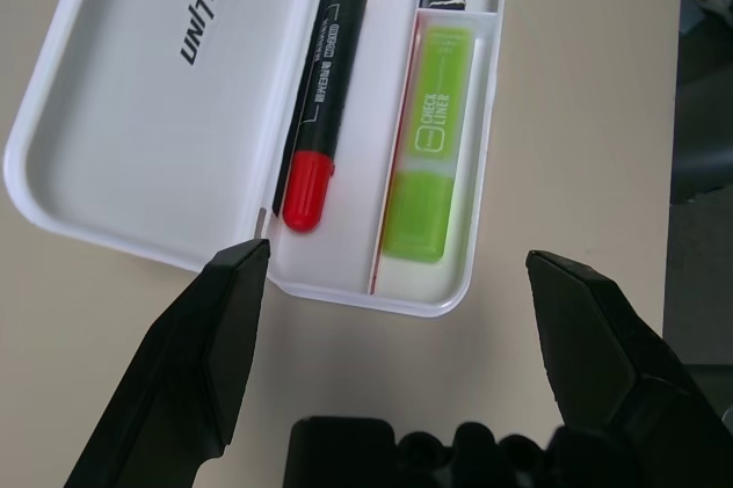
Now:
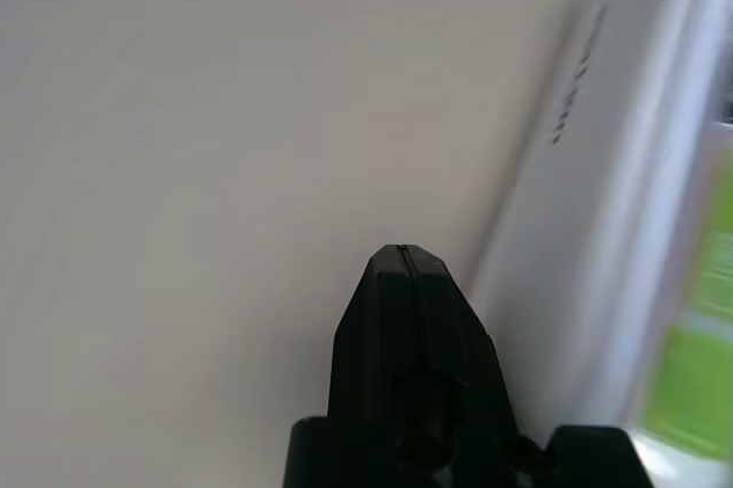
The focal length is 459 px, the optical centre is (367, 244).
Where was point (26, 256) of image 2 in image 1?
out of view
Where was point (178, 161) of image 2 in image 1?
out of view
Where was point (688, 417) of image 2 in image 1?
[407, 237]
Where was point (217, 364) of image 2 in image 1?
[52, 308]
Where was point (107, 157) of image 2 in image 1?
out of view
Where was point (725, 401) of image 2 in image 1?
[427, 218]
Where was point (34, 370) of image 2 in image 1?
out of view
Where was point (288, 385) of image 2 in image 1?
[117, 305]
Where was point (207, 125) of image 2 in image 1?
out of view
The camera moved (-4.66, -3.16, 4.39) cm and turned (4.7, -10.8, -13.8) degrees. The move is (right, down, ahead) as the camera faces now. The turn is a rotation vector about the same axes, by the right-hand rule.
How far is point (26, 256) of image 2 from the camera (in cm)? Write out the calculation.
Same point in image 1: out of view, so can't triangulate
Depth by eye ≈ 22.5 cm
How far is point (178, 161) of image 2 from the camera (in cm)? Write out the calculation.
Same point in image 1: out of view, so can't triangulate
Depth by eye ≈ 22.6 cm
